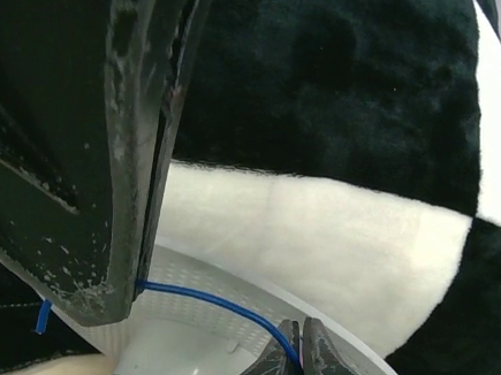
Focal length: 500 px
- Lateral offset direction of the white perforated plastic spool at pixel (184,345) relative to the TCP: left or right? Answer in JSON.
- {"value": "left"}
